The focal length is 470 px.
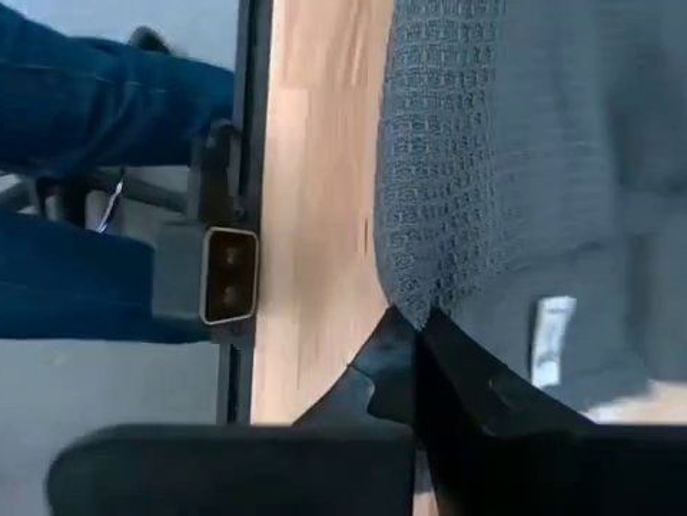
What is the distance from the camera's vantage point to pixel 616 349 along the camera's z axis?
0.200 metres

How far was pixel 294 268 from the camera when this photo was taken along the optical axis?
237 millimetres

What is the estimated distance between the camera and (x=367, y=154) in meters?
0.223

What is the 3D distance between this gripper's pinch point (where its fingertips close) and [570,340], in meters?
0.126

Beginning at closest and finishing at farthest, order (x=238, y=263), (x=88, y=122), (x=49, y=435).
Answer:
1. (x=238, y=263)
2. (x=88, y=122)
3. (x=49, y=435)

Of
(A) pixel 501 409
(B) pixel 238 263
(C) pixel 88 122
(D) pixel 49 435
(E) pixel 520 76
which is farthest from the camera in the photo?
(D) pixel 49 435

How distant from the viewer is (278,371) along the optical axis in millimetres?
242

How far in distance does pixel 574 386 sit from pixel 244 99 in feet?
0.698

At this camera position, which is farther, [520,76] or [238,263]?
[238,263]

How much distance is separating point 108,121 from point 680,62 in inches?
23.57

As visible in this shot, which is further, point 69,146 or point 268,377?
point 69,146

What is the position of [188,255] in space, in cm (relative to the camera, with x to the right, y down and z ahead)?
(-6.3, -0.1, 19.3)

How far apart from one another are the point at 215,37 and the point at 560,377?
1.107 metres

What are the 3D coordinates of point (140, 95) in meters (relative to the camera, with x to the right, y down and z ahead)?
(-0.258, -0.208, 0.601)

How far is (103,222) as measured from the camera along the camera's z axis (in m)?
1.151

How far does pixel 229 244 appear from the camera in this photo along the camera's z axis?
0.674ft

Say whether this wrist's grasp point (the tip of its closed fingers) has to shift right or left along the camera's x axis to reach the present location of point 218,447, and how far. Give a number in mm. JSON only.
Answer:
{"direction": "left", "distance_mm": 26}

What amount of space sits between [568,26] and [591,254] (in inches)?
3.78

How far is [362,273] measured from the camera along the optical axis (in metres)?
0.227

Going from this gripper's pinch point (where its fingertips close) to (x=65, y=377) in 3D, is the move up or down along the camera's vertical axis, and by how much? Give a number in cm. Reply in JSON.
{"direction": "down", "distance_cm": 28.0}

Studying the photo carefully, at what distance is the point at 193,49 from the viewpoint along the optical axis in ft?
3.578

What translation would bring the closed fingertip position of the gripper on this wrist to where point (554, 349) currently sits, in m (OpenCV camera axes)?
(0.077, 0.023, 0.091)

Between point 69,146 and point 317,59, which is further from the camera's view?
point 69,146

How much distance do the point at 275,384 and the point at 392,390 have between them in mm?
188

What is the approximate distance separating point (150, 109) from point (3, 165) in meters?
0.183

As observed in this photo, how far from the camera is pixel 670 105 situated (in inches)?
7.41

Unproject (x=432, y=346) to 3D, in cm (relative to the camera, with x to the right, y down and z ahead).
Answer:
(1.6, 1.6, 8.4)
